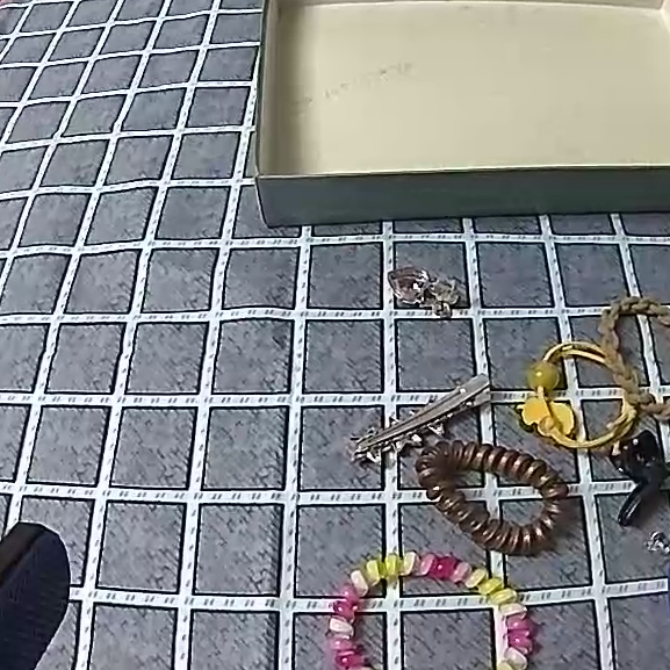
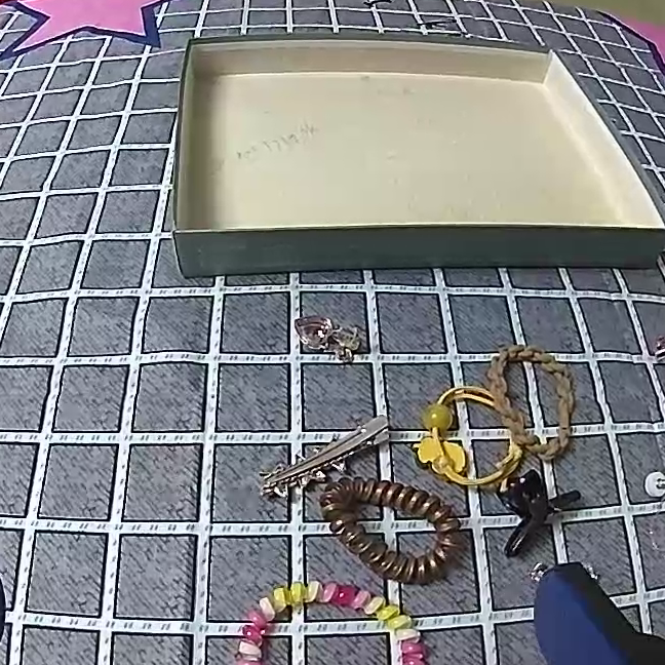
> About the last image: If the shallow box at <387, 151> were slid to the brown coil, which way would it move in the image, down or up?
Down.
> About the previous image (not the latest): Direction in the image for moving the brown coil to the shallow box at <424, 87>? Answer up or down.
Up.
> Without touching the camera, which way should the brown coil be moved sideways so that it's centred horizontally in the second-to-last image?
Left.
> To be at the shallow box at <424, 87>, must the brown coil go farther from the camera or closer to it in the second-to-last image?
Farther.
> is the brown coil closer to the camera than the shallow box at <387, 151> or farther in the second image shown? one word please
Closer.
